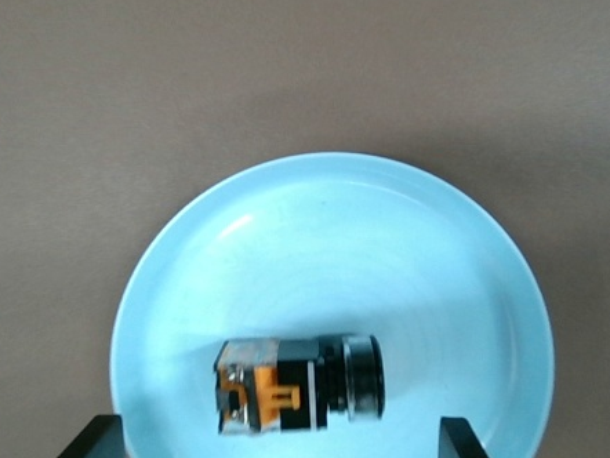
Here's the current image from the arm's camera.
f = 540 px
Measure how far the switch near (297, 384) and the blue plate near (447, 254) are from each other. Answer: 3.3 inches.
please estimate depth for the blue plate near (447, 254) Answer: 8.9 inches.
For this image, determine the depth of the switch near (297, 384). Answer: 8.1 inches.
Estimate how far from the lens point (371, 363) is. Answer: 8.3 inches.
What distance is point (355, 84) from the camera at? Answer: 9.1 inches.
If I'm looking through this camera, how far away is point (279, 33)? Answer: 9.1 inches.
Measure how far point (25, 137) and point (279, 33) are from each other. Answer: 4.7 inches.
